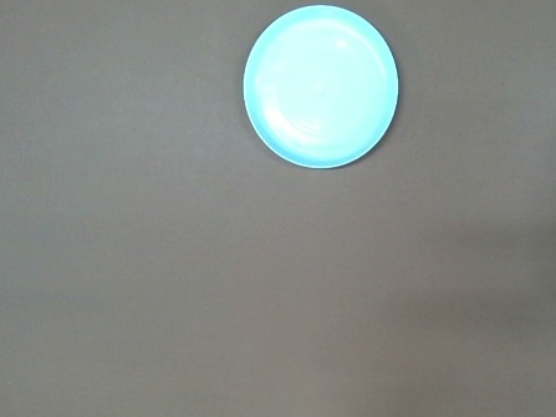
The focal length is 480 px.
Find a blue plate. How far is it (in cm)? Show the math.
Pixel: (321, 85)
Edges: (320, 5), (320, 167)
Apparent size = 167 - 5 = 162 px
Real size: about 18.5 cm
Distance = focal length * real size / apparent size = 480 * 18.5 / 162 = 54.8 cm
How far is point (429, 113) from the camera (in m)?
0.592
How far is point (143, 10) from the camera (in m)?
0.580
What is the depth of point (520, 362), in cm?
65.4
